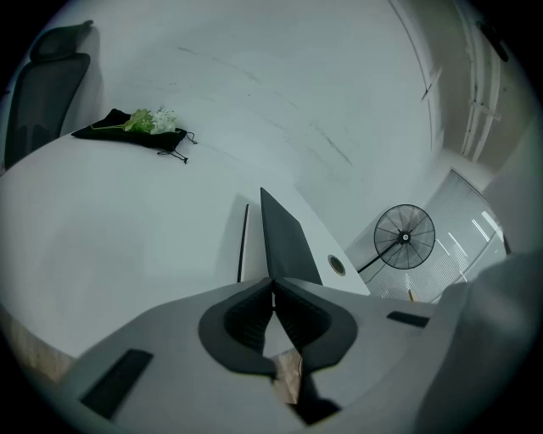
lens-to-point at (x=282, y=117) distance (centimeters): 44.5
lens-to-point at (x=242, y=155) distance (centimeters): 51.5
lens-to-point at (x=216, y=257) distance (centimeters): 15.6
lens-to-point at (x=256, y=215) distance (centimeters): 26.2
